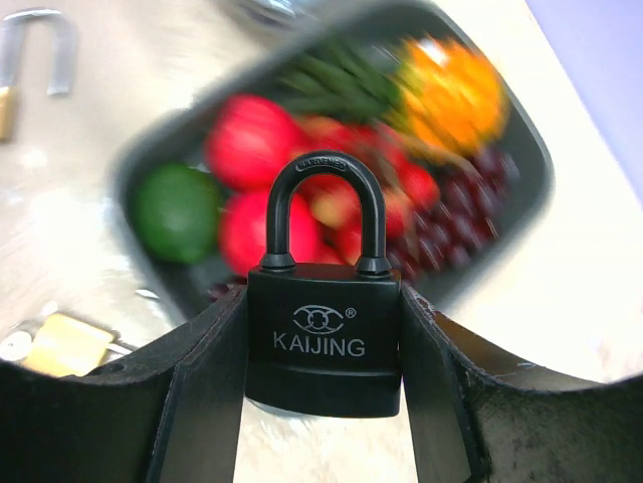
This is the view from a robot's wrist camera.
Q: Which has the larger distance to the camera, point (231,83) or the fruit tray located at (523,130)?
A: The fruit tray located at (523,130)
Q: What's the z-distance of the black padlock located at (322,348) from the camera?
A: 5 in
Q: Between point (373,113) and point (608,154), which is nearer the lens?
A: Point (373,113)
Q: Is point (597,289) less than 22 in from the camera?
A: Yes
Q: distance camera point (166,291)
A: 11 in
